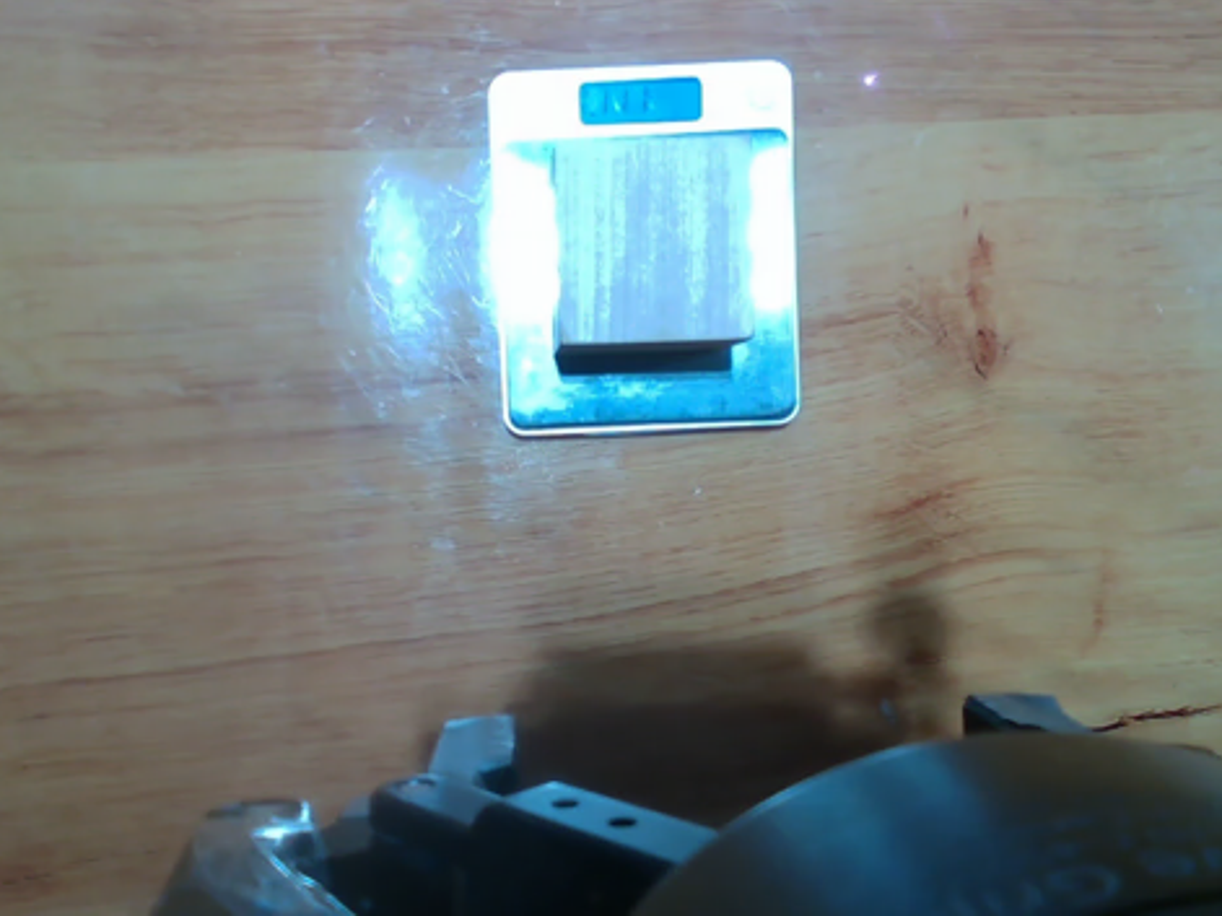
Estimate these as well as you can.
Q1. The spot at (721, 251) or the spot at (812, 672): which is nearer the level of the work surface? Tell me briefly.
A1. It's the spot at (812, 672).

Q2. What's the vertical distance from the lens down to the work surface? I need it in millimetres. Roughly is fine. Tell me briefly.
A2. It's 427 millimetres up.

